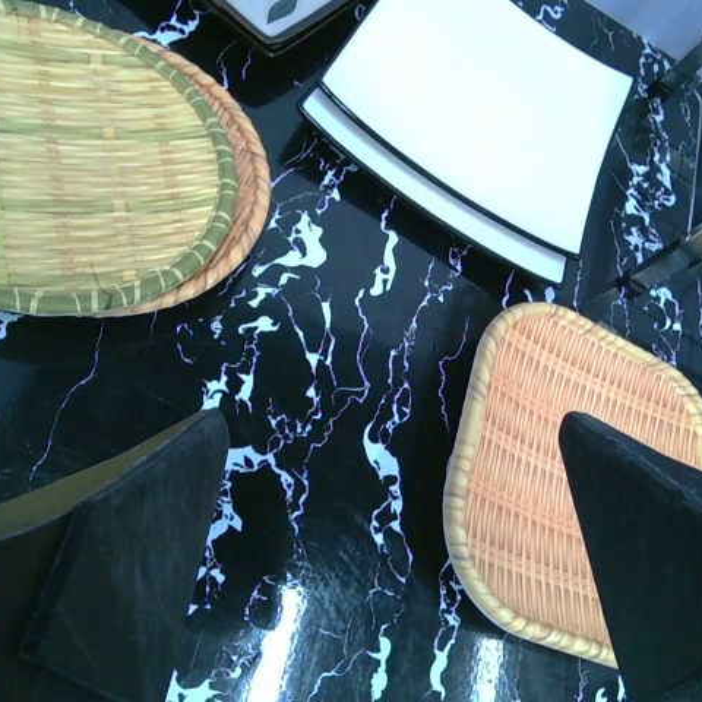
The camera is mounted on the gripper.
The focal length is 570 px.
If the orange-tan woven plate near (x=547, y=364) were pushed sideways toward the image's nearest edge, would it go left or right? right
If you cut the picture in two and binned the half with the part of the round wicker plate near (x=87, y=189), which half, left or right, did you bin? left
